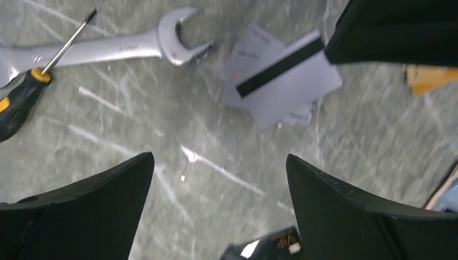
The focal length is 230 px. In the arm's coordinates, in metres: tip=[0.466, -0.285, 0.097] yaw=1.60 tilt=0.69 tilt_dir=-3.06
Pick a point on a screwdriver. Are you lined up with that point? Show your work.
Screwdriver: pixel (21, 92)
Going straight down, the gripper lands at: (225, 133)
Error right in the picture ~ -0.184 m
Error up in the picture ~ 0.038 m
Picture right, in the arm's axes = (cos(yaw), sin(yaw)) = (cos(1.60), sin(1.60)) = (-0.029, 1.000)
Picture up, in the arm's axes = (-sin(yaw), cos(yaw)) = (-1.000, -0.029)
Move = error right * picture right + error up * picture up = -0.184 * (-0.029, 1.000) + 0.038 * (-1.000, -0.029) = (-0.033, -0.185) m
Goal = tip + move = (0.466, -0.285) + (-0.033, -0.185) = (0.433, -0.470) m
Length of the move = sqrt((-0.033)**2 + (-0.185)**2) = 0.188 m
Lined up (within 0.02 m)? 0.188 >= 0.02, so no
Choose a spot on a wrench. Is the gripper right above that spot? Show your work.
Wrench: pixel (135, 45)
Going straight down, the gripper lands at: (225, 133)
Error right in the picture ~ -0.080 m
Error up in the picture ~ 0.079 m
Picture right, in the arm's axes = (cos(yaw), sin(yaw)) = (cos(1.60), sin(1.60)) = (-0.029, 1.000)
Picture up, in the arm's axes = (-sin(yaw), cos(yaw)) = (-1.000, -0.029)
Move = error right * picture right + error up * picture up = -0.080 * (-0.029, 1.000) + 0.079 * (-1.000, -0.029) = (-0.077, -0.082) m
Goal = tip + move = (0.466, -0.285) + (-0.077, -0.082) = (0.389, -0.367) m
Length of the move = sqrt((-0.077)**2 + (-0.082)**2) = 0.112 m
Lined up (within 0.02 m)? 0.112 >= 0.02, so no
